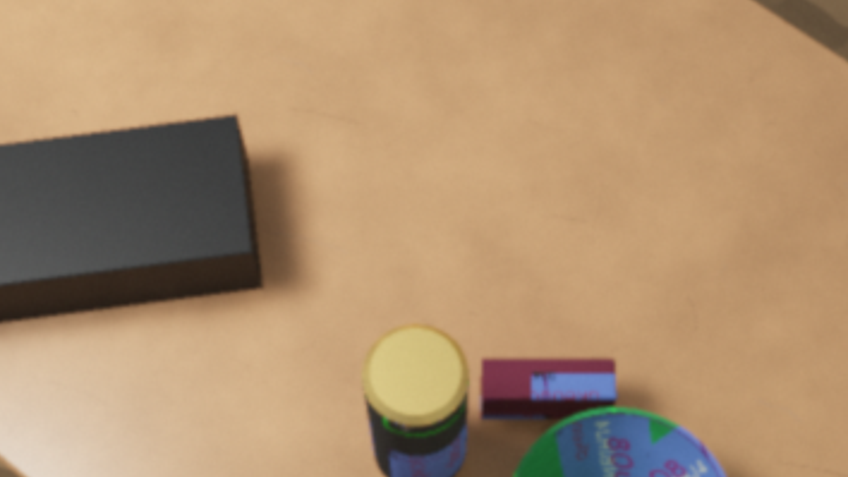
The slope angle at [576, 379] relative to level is 0°.
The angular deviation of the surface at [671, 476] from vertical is 34°.
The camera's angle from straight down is 25°.
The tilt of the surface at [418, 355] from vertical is 90°.
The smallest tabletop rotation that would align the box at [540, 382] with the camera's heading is 88°.
